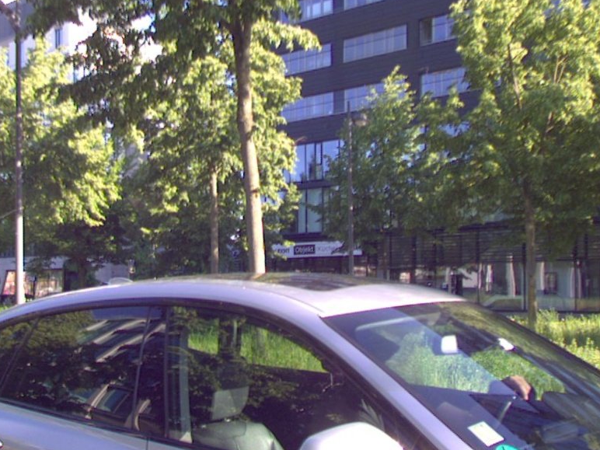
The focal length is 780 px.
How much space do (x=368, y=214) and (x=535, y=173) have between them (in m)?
13.9

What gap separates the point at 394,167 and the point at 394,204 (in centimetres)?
166

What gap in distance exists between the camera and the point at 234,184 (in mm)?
27750

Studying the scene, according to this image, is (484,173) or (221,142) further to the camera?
(221,142)

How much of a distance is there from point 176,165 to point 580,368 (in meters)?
23.0

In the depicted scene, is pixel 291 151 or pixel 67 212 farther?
pixel 67 212

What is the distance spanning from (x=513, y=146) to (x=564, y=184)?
10073 millimetres

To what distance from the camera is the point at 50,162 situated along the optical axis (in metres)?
28.7

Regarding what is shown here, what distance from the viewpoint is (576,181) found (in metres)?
29.4

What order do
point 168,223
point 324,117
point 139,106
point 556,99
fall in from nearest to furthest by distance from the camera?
point 139,106
point 556,99
point 168,223
point 324,117

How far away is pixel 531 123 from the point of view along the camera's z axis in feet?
64.5

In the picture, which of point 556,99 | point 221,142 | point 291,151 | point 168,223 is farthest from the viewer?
point 168,223

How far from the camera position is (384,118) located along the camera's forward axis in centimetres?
3472

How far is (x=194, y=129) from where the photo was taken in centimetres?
2510

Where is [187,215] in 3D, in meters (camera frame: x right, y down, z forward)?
(-5.53, -0.44, 37.57)

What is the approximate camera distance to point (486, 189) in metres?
19.4

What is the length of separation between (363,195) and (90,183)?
1140cm

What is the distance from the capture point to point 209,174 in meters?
25.7

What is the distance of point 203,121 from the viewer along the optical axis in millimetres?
23722

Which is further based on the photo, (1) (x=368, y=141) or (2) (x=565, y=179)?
(1) (x=368, y=141)

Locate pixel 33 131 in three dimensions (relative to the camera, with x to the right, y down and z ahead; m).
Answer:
(-10.70, -3.66, 30.13)

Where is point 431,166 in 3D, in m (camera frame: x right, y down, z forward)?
(5.68, -2.49, 35.89)

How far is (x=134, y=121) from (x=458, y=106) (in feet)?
32.5
